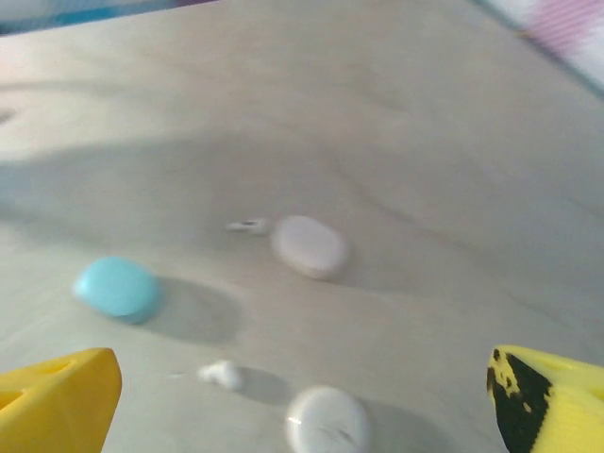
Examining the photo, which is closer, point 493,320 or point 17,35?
point 493,320

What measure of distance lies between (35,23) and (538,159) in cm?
70.4

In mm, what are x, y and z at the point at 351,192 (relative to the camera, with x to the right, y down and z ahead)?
(52, -33, 355)

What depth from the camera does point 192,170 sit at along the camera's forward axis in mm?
367

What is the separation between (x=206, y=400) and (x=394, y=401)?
129 millimetres

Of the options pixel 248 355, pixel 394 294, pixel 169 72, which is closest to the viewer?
pixel 248 355

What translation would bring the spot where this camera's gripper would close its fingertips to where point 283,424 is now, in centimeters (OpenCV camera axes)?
(-1.1, 9.5, 15.2)

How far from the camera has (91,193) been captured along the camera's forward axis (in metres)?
0.348

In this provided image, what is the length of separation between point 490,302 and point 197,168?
0.290 metres

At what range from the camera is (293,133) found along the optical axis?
399mm

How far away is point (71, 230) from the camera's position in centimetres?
32.5

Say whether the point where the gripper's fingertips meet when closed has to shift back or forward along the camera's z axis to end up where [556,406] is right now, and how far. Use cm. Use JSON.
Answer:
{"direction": "back", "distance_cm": 2.3}

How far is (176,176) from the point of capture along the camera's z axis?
14.29 inches

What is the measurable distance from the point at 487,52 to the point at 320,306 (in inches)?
17.07

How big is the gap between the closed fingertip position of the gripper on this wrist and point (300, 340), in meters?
0.190

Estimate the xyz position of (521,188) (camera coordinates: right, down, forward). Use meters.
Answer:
(0.221, -0.039, 0.364)

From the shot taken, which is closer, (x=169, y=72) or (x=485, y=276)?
(x=485, y=276)

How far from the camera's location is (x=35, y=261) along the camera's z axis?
0.307 m

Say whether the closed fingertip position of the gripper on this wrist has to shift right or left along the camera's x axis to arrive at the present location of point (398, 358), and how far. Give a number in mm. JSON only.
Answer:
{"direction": "right", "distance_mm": 73}

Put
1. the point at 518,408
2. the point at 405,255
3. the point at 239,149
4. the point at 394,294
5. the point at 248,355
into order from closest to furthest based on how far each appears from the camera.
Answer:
the point at 518,408
the point at 248,355
the point at 394,294
the point at 405,255
the point at 239,149

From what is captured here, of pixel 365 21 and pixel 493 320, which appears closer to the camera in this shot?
pixel 493 320

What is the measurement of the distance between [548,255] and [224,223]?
11.30 inches

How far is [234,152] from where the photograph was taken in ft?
1.253

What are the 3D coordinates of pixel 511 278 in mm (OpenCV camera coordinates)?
(179, 43, 308)

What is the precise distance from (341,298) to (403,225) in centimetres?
9.4

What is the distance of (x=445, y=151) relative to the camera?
0.389m

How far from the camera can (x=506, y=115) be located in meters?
0.424
